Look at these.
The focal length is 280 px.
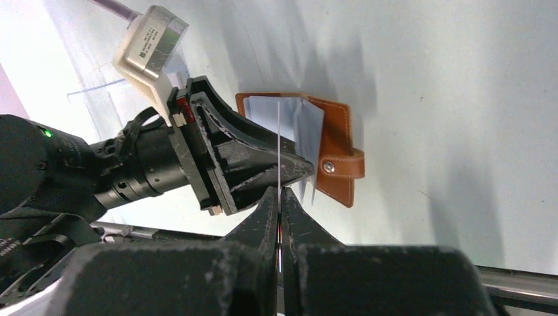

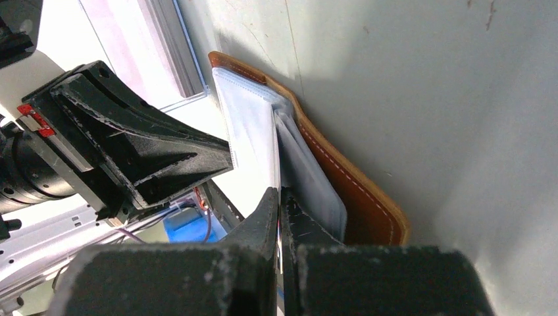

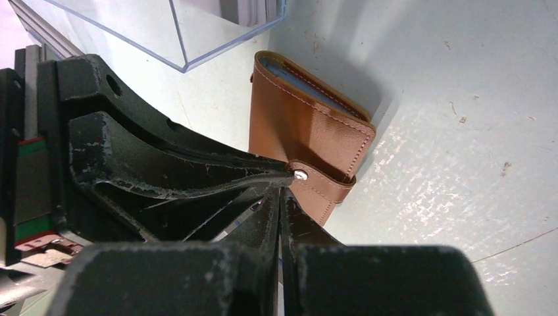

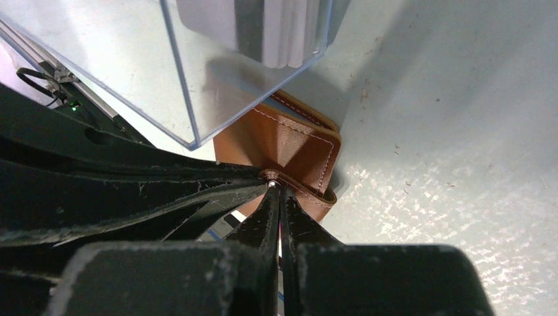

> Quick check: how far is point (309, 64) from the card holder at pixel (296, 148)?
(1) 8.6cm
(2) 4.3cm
(2) 4.3cm
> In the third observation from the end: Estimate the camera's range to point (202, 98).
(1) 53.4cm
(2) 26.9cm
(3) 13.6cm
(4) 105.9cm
(2) 26.9cm
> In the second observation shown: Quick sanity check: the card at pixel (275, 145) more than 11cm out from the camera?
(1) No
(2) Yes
(2) Yes
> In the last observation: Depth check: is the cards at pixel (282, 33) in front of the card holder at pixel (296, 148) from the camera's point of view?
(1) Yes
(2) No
(1) Yes
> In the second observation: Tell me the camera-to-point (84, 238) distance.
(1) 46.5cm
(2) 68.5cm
(1) 46.5cm
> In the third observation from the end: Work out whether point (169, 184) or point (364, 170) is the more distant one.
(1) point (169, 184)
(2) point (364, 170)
(1) point (169, 184)
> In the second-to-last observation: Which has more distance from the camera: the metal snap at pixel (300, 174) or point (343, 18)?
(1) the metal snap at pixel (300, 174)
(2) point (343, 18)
(1) the metal snap at pixel (300, 174)
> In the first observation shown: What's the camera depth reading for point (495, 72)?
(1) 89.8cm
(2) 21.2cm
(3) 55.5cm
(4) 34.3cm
(2) 21.2cm
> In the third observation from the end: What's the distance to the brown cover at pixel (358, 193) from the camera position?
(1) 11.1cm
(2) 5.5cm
(1) 11.1cm
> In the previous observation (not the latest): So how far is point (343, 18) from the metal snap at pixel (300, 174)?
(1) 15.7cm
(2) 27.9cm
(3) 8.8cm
(3) 8.8cm
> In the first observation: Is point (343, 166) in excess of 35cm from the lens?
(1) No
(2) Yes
(1) No
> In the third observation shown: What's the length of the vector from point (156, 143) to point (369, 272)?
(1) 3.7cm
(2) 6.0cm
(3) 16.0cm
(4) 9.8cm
(4) 9.8cm
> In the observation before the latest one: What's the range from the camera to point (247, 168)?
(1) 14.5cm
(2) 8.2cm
(1) 14.5cm
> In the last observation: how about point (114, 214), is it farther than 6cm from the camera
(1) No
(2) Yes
(2) Yes
